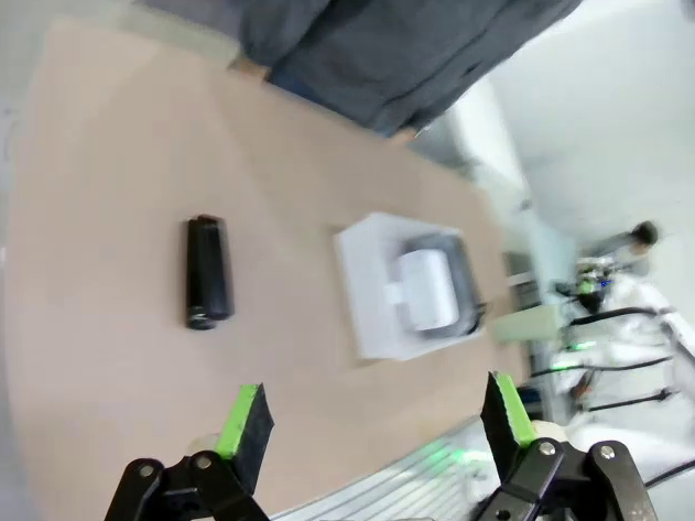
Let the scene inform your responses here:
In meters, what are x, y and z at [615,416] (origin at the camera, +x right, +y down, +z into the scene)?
(2.300, 1.330, 2.695)

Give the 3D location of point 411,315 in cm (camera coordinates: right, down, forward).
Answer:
(11.0, 9.5, 67.9)

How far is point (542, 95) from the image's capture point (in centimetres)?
261.0

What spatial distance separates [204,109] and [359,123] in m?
0.364

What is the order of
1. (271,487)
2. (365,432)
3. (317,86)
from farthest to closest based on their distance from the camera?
(317,86)
(365,432)
(271,487)

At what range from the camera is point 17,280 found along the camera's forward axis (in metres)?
0.271

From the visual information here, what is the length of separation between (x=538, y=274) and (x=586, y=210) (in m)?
1.918

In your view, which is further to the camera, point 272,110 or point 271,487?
point 272,110

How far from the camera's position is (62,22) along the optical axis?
0.327 meters

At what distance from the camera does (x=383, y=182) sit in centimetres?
76.0

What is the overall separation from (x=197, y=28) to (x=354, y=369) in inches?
64.12

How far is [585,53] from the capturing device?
81.31 inches

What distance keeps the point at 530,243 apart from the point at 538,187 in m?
2.000

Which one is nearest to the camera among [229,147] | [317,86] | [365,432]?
[229,147]

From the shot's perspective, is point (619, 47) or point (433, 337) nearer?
point (433, 337)

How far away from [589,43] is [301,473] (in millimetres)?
2777

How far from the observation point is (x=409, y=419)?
0.635 m

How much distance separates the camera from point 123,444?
312mm

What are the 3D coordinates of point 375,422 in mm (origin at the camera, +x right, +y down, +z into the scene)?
(42, 246, 573)

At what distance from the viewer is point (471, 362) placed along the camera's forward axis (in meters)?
0.851

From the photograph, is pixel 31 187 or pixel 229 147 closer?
pixel 31 187

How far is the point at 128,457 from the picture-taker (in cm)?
31.0

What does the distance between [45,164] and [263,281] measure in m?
0.294
